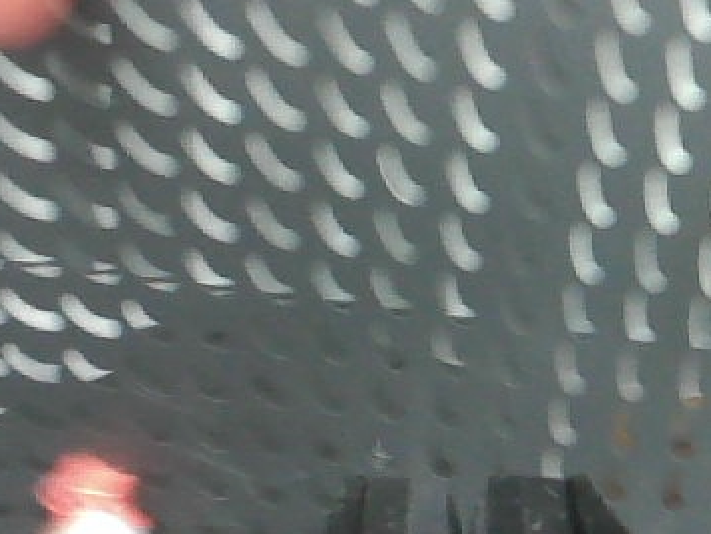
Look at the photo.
- Quick check: how far is the red switch seen at 78,529 from the spot at 271,106? Give it in metres. Return JSON.
- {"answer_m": 0.134}
- closest to cam between the spot at 393,110 and the red switch seen at 78,529? Return JSON.
- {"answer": "spot at 393,110"}
- Estimate depth: the spot at 245,393. Give it in metres. Return JSON.
- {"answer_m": 0.266}
- How far is the spot at 271,106 from where the picture was taken? Give it in metres. Return JSON.
- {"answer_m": 0.239}
